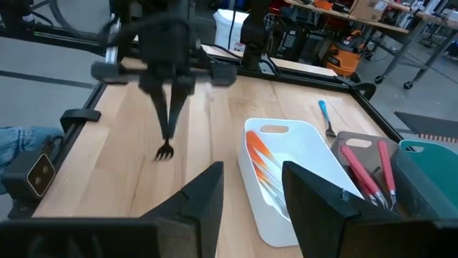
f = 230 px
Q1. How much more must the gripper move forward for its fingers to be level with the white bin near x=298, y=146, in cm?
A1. 31.3

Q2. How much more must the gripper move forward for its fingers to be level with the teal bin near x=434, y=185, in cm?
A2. 22.7

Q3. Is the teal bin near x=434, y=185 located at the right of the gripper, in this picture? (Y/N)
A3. Y

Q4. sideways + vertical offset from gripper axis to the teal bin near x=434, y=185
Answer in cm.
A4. 32.6 to the right and 16.4 down

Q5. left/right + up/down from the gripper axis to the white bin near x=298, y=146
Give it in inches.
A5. 4.7 to the right and 5.2 down

